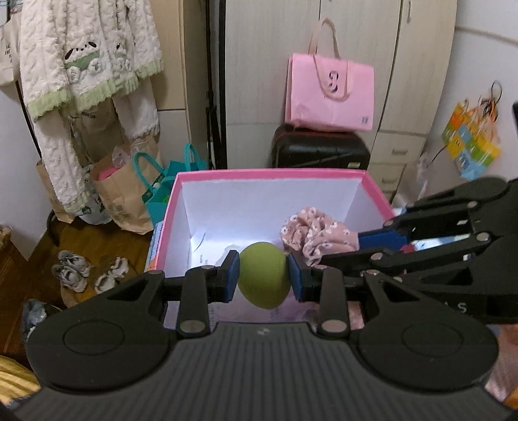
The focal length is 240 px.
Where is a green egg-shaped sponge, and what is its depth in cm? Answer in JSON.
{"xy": [263, 282], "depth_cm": 14.7}
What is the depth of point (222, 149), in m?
0.999
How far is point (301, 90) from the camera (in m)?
0.751
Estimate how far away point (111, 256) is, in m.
0.953
